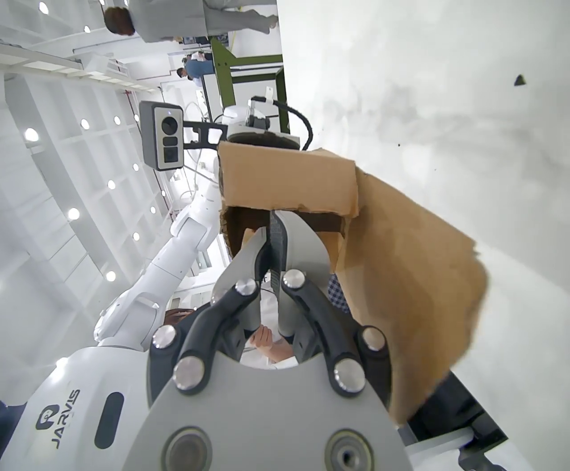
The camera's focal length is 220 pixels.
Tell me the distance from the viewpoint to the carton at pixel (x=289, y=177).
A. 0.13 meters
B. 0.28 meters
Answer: A
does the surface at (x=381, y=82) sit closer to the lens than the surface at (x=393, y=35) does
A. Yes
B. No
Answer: B
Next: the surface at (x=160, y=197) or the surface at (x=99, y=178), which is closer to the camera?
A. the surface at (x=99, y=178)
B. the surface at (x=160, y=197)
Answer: A
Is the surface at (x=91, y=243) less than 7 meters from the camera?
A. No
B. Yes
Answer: B
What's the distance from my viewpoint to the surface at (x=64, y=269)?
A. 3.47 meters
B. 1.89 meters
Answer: A
